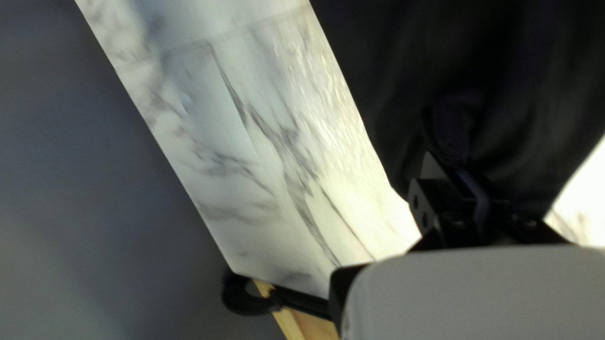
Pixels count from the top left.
Seen from the camera, the spot at 109,130 lies at a depth of 384 mm.
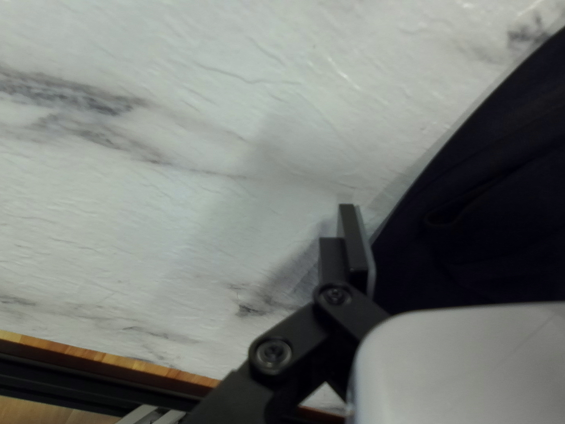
Seen from the camera, the spot at 56,397 lies at a depth of 241 mm.
